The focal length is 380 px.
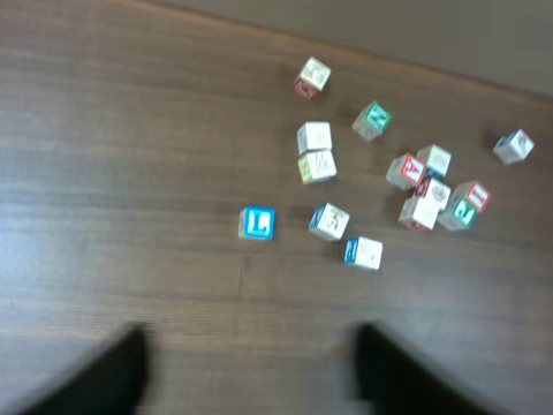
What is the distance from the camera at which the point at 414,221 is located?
0.450 meters

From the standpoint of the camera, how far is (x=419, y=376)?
6.6 cm

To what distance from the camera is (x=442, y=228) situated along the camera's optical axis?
0.489 metres

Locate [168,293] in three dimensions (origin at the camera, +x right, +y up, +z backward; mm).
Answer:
(-111, -88, -379)

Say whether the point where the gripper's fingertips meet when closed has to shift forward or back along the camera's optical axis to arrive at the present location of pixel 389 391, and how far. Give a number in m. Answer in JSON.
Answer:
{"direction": "back", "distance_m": 0.017}

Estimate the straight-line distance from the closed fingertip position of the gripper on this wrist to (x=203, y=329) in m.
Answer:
0.311

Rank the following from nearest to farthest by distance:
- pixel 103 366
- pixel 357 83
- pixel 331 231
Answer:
pixel 103 366 → pixel 331 231 → pixel 357 83

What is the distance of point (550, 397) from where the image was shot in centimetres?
49.4

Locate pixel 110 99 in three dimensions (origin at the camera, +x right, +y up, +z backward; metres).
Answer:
(-0.180, 0.116, -0.394)

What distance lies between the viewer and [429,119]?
511 millimetres

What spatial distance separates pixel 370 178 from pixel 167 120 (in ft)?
0.825

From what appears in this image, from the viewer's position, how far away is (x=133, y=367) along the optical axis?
3.13 inches

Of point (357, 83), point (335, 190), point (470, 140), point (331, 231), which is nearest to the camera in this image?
point (331, 231)

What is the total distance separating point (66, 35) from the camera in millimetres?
391

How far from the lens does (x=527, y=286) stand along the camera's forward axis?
512mm

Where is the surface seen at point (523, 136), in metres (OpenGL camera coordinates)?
(0.331, 0.095, -0.514)

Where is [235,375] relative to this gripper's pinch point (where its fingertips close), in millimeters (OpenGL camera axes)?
(-37, -140, -290)

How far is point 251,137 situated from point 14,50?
0.869 ft

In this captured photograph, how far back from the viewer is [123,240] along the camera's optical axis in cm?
37.5

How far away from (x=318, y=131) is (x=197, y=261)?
0.644 ft

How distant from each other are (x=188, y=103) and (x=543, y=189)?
0.506 meters

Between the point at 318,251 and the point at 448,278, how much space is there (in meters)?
0.178

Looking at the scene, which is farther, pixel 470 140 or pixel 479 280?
pixel 470 140

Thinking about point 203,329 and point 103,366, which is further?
point 203,329

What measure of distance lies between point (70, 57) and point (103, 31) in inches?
1.82

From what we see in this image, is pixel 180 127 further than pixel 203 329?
Yes

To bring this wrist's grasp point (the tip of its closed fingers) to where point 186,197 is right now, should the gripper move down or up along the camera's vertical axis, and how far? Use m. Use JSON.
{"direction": "up", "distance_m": 0.045}
